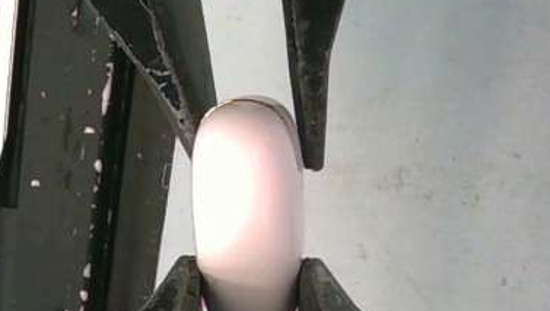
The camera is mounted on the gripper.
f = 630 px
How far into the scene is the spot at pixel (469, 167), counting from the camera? Close to 29.6 cm.
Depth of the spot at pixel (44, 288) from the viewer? Depth: 31.1 cm.
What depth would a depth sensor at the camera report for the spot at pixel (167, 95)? About 14.5 cm.
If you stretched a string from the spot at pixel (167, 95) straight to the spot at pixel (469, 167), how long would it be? I'd say 19.1 cm.
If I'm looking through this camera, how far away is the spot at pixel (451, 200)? 29.8 cm or so.
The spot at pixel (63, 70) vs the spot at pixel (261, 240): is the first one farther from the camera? Yep
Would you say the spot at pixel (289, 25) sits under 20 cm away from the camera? Yep
